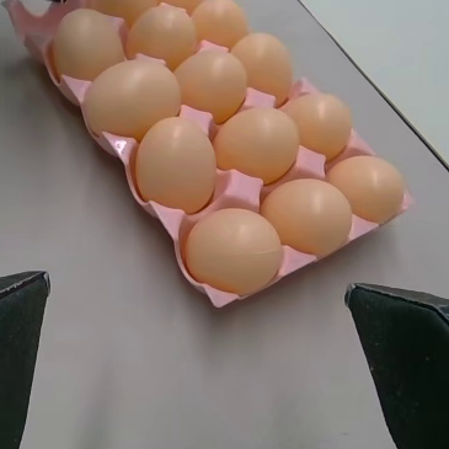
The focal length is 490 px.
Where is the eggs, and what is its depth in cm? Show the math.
Location: (212, 81)
Opposite edges: (181, 64), (245, 97)
Size in pixels = √((245 − 181)² + (97 − 64)²) = 72 px
Physical size ≈ 3.9 cm
Distance from the camera = focal length × physical size ÷ size in pixels = 490 × 3.9 ÷ 72 = 26.5 cm
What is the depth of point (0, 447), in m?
0.07
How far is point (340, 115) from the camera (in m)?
0.26
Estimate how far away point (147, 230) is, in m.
0.25
